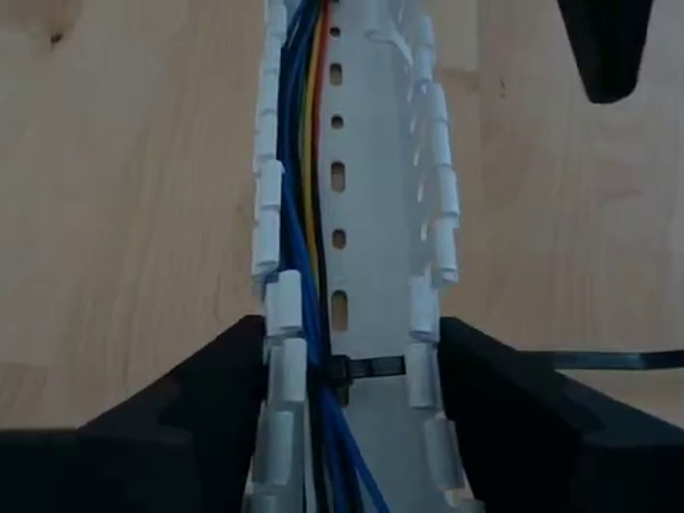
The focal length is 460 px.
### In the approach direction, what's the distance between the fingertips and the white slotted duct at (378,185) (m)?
roughly 0.043 m

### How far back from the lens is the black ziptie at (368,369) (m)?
roughly 0.117 m

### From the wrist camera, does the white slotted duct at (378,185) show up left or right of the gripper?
right

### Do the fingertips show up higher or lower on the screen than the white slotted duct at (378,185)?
lower

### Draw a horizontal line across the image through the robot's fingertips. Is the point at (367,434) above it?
no

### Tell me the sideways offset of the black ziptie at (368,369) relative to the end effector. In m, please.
right by 0.005 m

